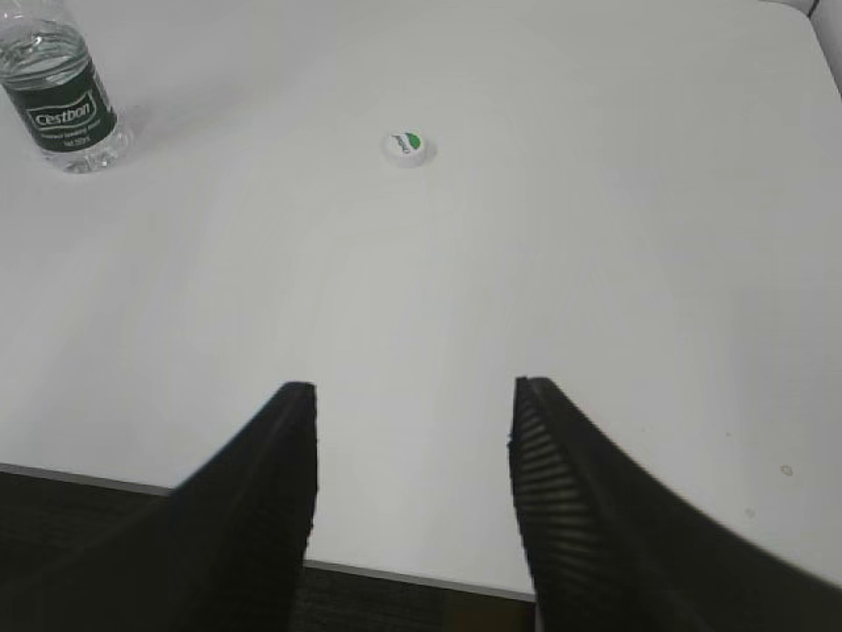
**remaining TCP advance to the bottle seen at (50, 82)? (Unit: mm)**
About 334 millimetres

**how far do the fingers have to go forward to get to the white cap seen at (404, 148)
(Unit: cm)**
About 39.5 centimetres

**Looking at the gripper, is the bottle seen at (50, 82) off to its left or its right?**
Left

